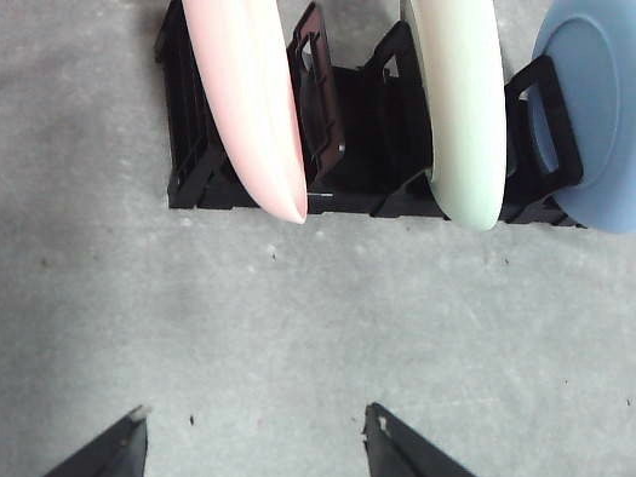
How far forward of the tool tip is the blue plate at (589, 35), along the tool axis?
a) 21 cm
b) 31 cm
b) 31 cm
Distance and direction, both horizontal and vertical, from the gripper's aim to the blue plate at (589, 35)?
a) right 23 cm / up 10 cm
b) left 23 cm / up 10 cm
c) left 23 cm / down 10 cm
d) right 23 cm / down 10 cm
a) right 23 cm / up 10 cm
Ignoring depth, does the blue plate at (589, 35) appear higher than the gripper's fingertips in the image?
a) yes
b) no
a) yes
